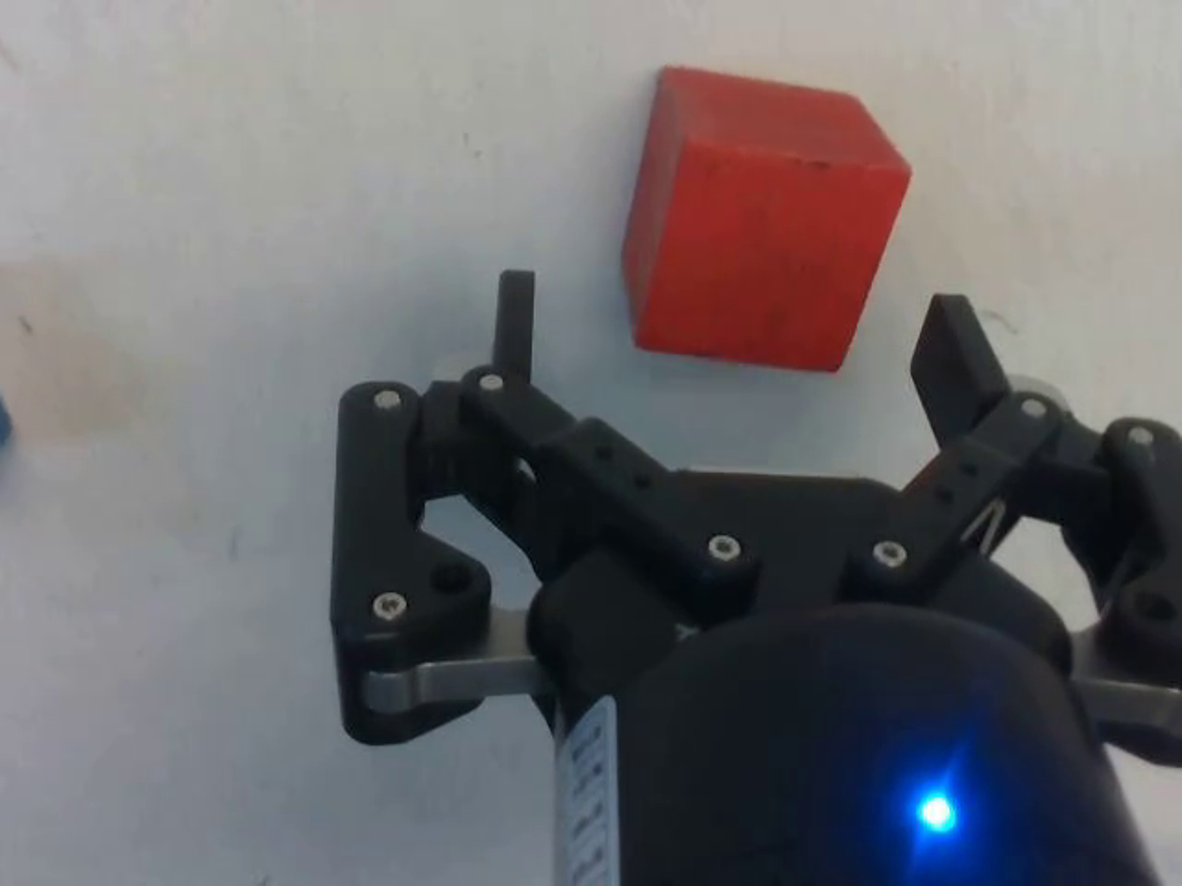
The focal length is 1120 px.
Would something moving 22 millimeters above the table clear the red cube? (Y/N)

N

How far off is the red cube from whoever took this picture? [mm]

233 millimeters

